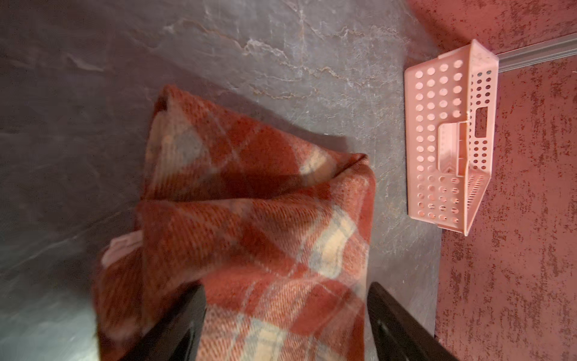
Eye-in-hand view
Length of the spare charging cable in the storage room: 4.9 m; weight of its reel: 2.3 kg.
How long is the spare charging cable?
4.9 m
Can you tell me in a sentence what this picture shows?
A red plaid cloth lies crumpled on a dark grey surface in front of a gripper, with a pink perforated basket off to the upper right.
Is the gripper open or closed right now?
The gripper is open.
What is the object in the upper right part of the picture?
A pink perforated plastic basket
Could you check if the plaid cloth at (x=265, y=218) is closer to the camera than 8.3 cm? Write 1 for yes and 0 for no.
0
